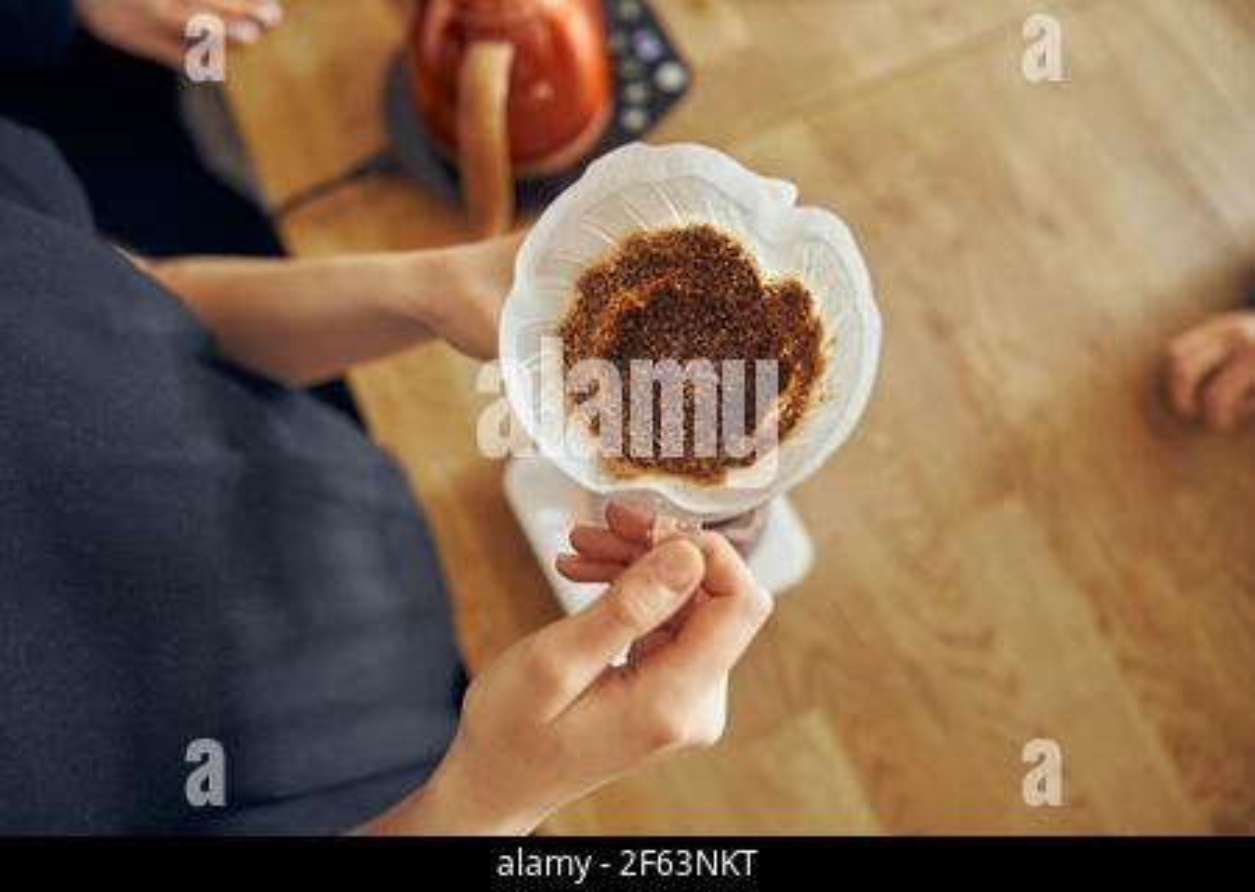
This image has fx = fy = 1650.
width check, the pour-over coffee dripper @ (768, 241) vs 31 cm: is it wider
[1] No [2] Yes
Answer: [1]
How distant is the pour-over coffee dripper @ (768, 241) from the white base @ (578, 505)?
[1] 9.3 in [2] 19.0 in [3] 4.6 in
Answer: [1]
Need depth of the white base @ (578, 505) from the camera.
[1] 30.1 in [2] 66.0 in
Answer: [1]
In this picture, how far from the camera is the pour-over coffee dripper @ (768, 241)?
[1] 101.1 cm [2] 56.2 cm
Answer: [2]
